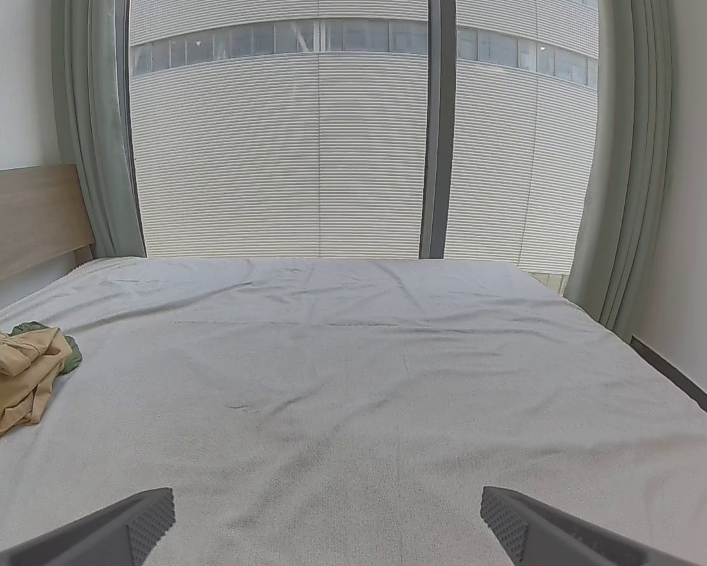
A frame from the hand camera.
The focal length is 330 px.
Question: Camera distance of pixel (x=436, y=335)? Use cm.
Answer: Approx. 74.2 centimeters.

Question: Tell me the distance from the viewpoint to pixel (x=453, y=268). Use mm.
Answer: Approx. 1287 millimeters.

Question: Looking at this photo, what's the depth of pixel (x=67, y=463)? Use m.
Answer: Approx. 0.324 meters.

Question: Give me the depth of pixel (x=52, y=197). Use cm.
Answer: Approx. 108.2 centimeters.

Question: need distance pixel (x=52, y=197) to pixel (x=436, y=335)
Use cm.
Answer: Approx. 158.3 centimeters.

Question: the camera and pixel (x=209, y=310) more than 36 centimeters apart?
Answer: Yes.

